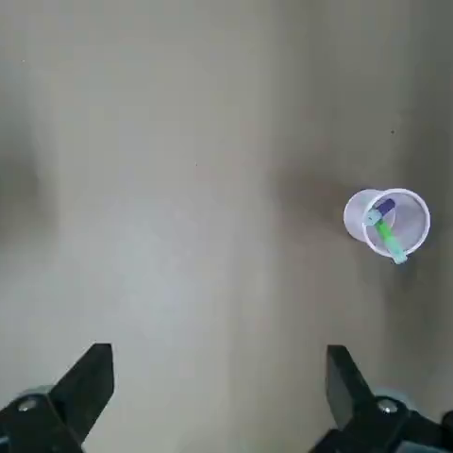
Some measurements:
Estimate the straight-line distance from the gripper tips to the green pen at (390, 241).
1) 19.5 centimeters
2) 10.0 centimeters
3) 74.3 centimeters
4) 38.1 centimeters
4) 38.1 centimeters
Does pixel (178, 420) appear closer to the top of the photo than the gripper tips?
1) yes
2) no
2) no
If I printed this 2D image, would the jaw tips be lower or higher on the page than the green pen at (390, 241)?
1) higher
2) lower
2) lower
